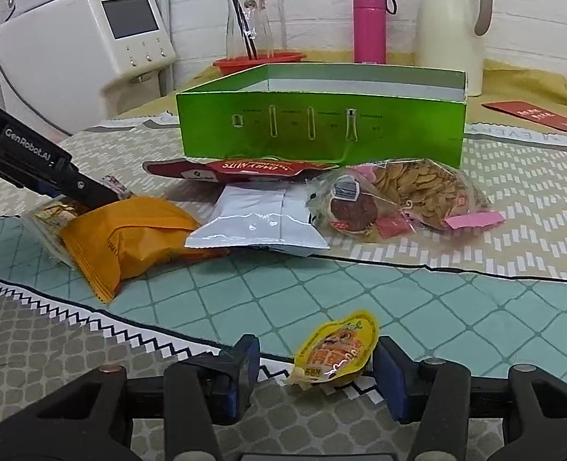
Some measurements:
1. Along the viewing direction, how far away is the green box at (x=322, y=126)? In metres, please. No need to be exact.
The depth is 0.35 m.
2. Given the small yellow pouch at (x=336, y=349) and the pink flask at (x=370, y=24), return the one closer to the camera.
The small yellow pouch is in front.
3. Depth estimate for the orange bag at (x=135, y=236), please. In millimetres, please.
Depth: 229 mm.
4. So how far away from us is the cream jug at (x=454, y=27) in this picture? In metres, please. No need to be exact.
Somewhere near 0.61 m.
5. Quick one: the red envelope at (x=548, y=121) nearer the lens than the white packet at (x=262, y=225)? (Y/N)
N
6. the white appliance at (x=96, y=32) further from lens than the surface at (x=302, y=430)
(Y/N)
Y
